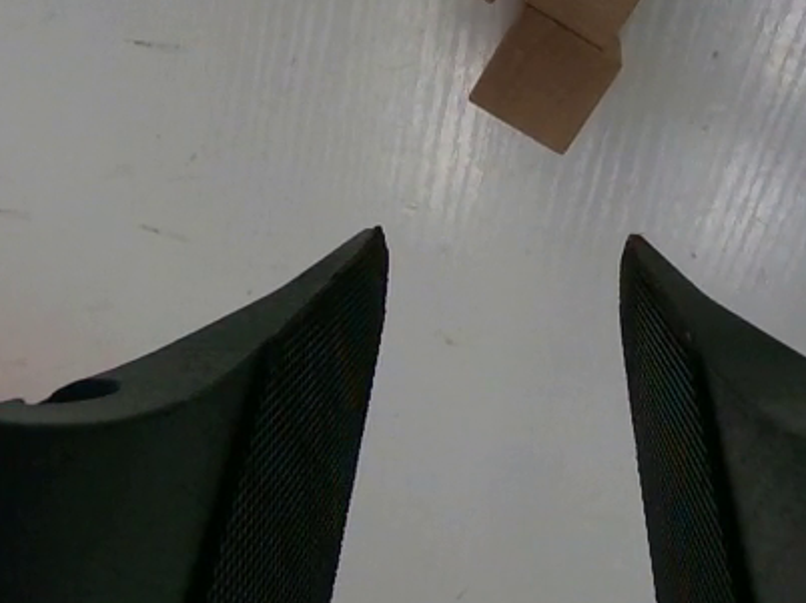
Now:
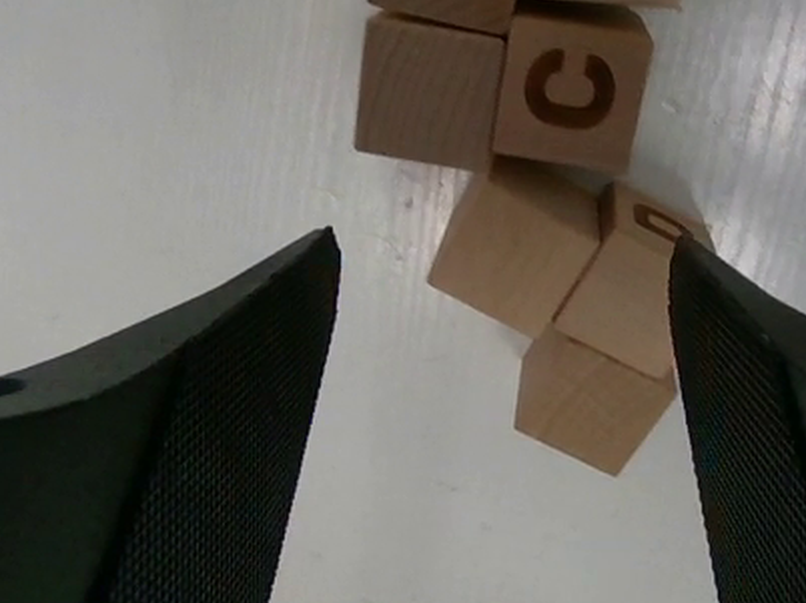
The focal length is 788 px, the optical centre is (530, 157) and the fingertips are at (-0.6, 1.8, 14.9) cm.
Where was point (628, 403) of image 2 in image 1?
[575, 72]
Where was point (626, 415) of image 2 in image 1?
[573, 84]
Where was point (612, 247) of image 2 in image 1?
out of view
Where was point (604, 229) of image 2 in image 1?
out of view
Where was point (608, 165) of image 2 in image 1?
out of view
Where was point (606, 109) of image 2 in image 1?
out of view
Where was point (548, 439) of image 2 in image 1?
[499, 113]
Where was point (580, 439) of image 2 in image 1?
[530, 112]
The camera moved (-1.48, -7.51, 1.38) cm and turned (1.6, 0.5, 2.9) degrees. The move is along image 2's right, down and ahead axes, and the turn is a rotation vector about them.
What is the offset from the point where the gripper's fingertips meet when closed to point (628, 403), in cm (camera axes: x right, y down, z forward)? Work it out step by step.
Same point in image 1: (575, 72)
Lens distortion: small
Without the rotation = (575, 72) rotated by (-1.6, -0.5, -2.9) degrees = (564, 92)
Disparity in y = 92 - 403 = -311 px
Pixels from centre = 92 - 157 = -65 px
Depth = (focal length * move down - pixels from centre * move ahead) / disparity = (788 * (-7.51) - (-65) * 1.38) / (-311) = (-5917.88 - (-89.7)) / (-311) = -5828.18 / (-311) = 18.7 cm
Right of the camera = (x - centre x) * depth / focal length = (628 - 530) * 18.7 / 788 = 2.3 cm
Down from the camera = (y - centre y) * depth / focal length = (403 - 157) * 18.7 / 788 = 5.8 cm
Offset = (right, down, depth) - fingertips = (2.3, 5.8, 18.7) - (-0.6, 1.8, 14.9) = (2.9, 4.0, 3.8) cm
Would the fingertips close on that exact spot? no
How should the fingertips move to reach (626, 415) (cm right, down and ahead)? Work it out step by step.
Same point in image 1: (573, 84)
Lens distortion: small
Without the rotation = (573, 84) rotated by (-1.6, -0.5, -2.9) degrees = (563, 104)
Disparity in y = 104 - 415 = -311 px
Pixels from centre = 104 - 157 = -53 px
Depth = (focal length * move down - pixels from centre * move ahead) / disparity = (788 * (-7.51) - (-53) * 1.38) / (-311) = (-5917.88 - (-73.14)) / (-311) = -5844.74 / (-311) = 18.8 cm
Right of the camera = (x - centre x) * depth / focal length = (626 - 530) * 18.8 / 788 = 2.3 cm
Down from the camera = (y - centre y) * depth / focal length = (415 - 157) * 18.8 / 788 = 6.2 cm
Offset = (right, down, depth) - fingertips = (2.3, 6.2, 18.8) - (-0.6, 1.8, 14.9) = (2.9, 4.4, 3.9) cm
Would the fingertips close on that exact spot? no
